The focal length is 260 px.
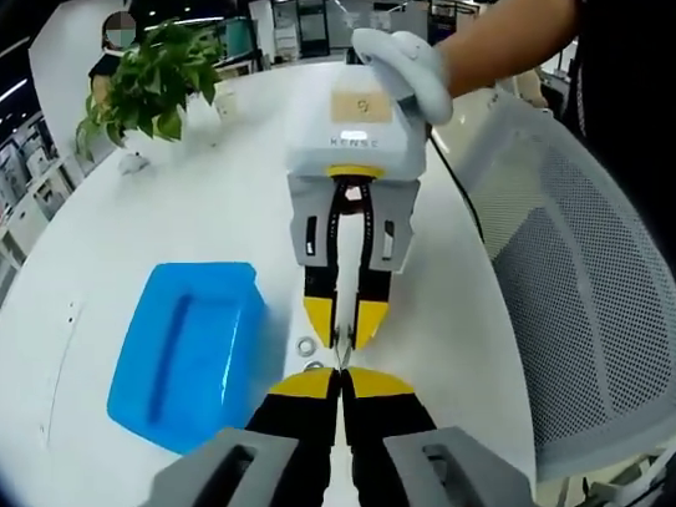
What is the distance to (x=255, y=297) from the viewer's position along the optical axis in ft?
0.739

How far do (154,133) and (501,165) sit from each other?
65.3 cm

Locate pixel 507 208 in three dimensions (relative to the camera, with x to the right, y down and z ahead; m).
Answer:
(0.252, -0.066, 0.329)

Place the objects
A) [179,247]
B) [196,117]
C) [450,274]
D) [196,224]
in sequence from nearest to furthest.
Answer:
[450,274] → [179,247] → [196,224] → [196,117]

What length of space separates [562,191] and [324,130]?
0.290 meters

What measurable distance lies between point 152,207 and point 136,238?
0.082 metres

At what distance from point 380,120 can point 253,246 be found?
249 millimetres

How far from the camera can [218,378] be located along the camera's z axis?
201 millimetres

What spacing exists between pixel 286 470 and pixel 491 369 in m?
0.211

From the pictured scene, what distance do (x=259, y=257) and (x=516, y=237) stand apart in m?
0.349

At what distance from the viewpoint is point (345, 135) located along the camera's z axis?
0.097 m

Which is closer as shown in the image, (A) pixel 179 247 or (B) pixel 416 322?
(B) pixel 416 322

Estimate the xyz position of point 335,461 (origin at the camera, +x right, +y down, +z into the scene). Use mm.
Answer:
(-2, 158, 154)

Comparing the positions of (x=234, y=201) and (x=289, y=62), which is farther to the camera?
(x=289, y=62)

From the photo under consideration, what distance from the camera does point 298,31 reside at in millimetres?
4383

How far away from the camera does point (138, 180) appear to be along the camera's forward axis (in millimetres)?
494

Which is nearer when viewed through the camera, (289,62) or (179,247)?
(179,247)

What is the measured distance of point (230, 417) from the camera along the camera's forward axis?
5.91 inches

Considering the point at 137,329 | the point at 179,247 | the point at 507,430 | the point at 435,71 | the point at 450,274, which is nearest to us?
the point at 435,71

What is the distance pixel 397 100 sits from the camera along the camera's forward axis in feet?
0.327

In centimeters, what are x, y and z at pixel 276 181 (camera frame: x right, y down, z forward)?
(-9.7, -11.5, 40.0)

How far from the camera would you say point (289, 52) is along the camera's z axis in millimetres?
4768

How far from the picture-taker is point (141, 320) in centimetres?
19.3
